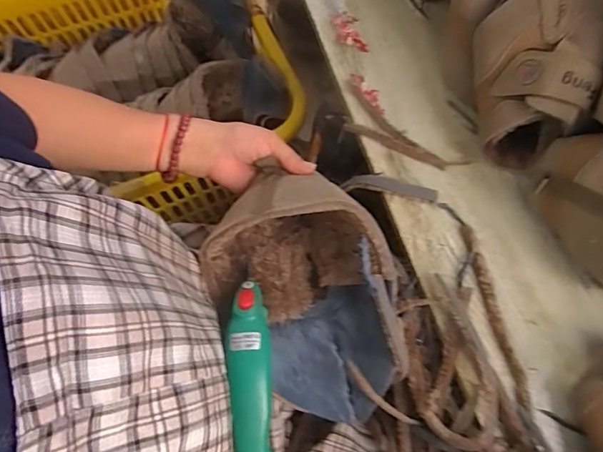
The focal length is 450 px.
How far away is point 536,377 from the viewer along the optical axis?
421mm

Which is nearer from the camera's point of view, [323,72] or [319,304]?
[319,304]

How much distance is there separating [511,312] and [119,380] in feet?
1.206

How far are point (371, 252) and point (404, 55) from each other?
0.307 m

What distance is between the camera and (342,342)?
1.453 feet

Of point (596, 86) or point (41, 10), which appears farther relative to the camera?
point (41, 10)

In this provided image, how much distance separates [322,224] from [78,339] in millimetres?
283

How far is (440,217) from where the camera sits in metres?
0.484

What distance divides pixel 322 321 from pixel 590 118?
33.1 centimetres

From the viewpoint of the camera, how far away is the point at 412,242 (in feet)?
1.558

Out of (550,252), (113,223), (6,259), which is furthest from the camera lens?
(550,252)

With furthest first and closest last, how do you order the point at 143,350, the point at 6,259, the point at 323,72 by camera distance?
the point at 323,72, the point at 143,350, the point at 6,259

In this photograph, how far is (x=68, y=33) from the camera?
0.995 metres

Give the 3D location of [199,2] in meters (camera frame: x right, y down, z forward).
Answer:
(-0.190, -0.418, 0.849)

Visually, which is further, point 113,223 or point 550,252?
point 550,252

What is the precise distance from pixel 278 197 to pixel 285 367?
0.551 ft

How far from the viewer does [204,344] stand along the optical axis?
335 millimetres

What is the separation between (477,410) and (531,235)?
0.195 metres

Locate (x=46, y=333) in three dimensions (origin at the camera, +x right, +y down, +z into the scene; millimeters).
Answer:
(-124, 52, 226)

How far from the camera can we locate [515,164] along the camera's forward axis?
0.495m

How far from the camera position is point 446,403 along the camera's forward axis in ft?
1.394

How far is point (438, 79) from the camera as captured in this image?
1.817 feet

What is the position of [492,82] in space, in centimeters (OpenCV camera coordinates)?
(20.0, -15.0, 45.5)
